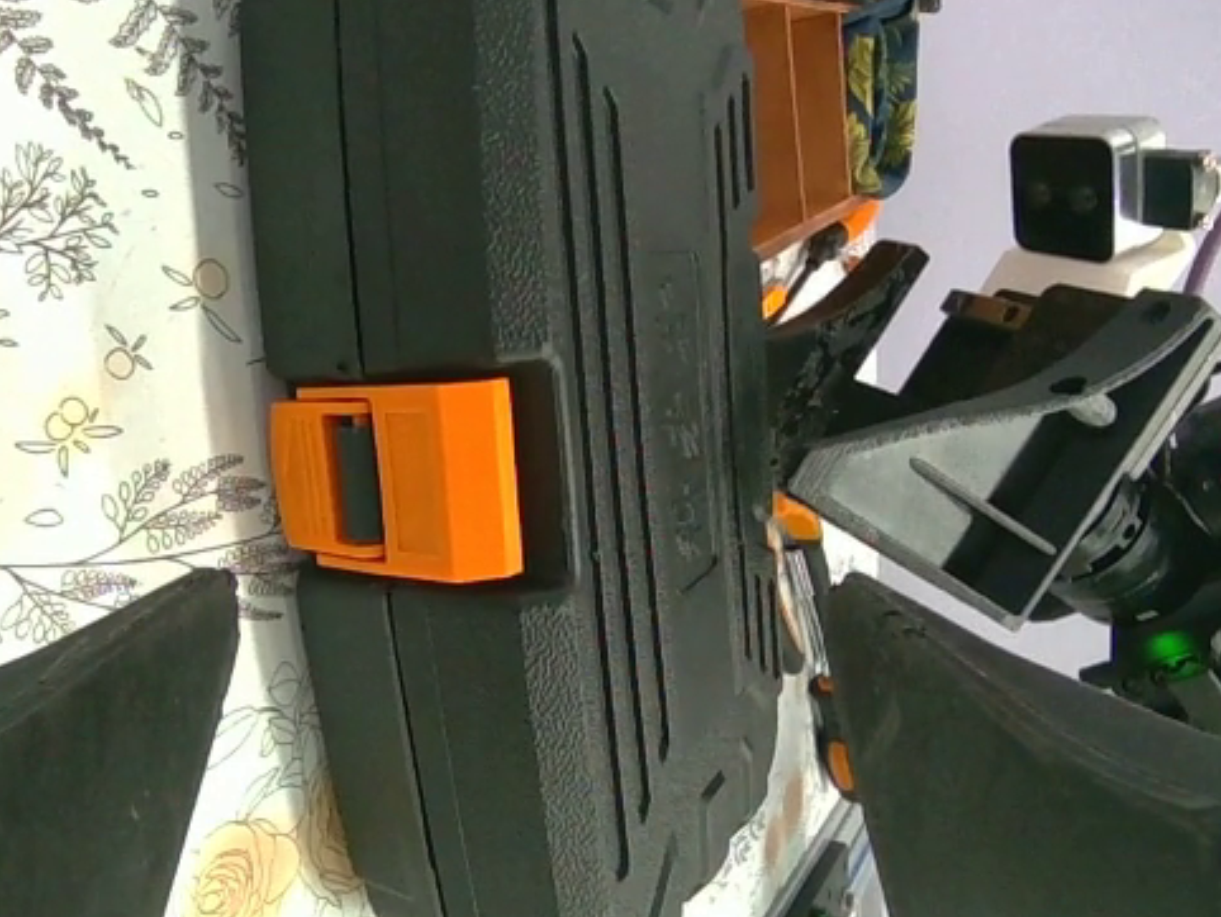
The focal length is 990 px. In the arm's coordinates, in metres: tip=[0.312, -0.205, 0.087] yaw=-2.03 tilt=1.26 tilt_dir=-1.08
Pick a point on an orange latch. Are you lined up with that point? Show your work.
Orange latch: at (396, 477)
Spot straight below the gripper: (174, 566)
Gap right in the image: about 0.020 m
Gap up in the image: about 0.016 m
Image right, in the arm's axes = (cos(yaw), sin(yaw)) = (cos(-2.03), sin(-2.03)) = (-0.443, -0.896)
Image up, in the arm's axes = (-sin(yaw), cos(yaw)) = (0.896, -0.443)
Move = gap right * image right + gap up * image up = 0.020 * (-0.443, -0.896) + 0.016 * (0.896, -0.443) = (0.005, -0.025) m
New position = tip + move = (0.312, -0.205) + (0.005, -0.025) = (0.317, -0.230) m
Distance to move = sqrt(0.005^2 + (-0.025)^2) = 0.025 m
Lined up (within 0.02 m)? 0.025 >= 0.02, so no
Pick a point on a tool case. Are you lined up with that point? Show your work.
Tool case: at (497, 59)
Spot straight below the gripper: (174, 566)
Gap right in the image: about 0.019 m
Gap up in the image: about 0.091 m
Image right, in the arm's axes = (cos(yaw), sin(yaw)) = (cos(-2.03), sin(-2.03)) = (-0.443, -0.896)
Image up, in the arm's axes = (-sin(yaw), cos(yaw)) = (0.896, -0.443)
Move = gap right * image right + gap up * image up = 0.019 * (-0.443, -0.896) + 0.091 * (0.896, -0.443) = (0.073, -0.057) m
New position = tip + move = (0.312, -0.205) + (0.073, -0.057) = (0.385, -0.262) m
Distance to move = sqrt(0.073^2 + (-0.057)^2) = 0.093 m
Lined up (within 0.02 m)? 0.093 >= 0.02, so no
